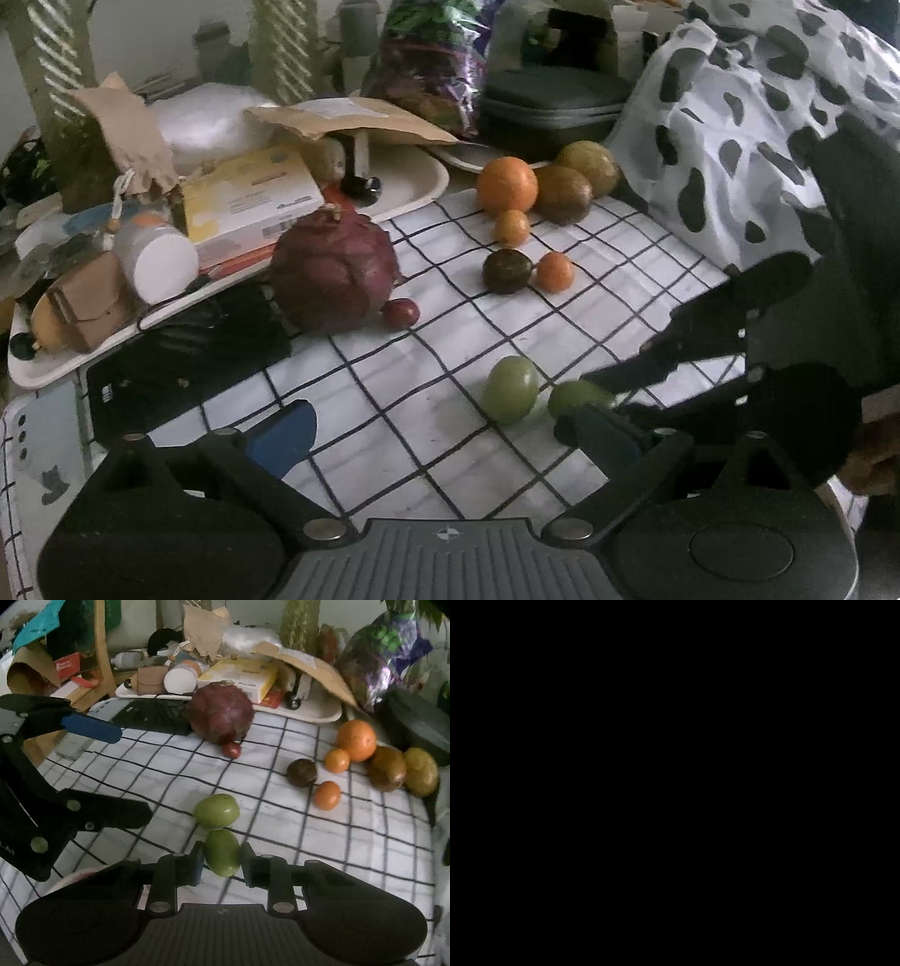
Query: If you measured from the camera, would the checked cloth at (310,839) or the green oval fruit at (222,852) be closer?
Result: The green oval fruit.
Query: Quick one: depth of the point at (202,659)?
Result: Roughly 31.7 cm.
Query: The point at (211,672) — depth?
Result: Roughly 31.3 cm.
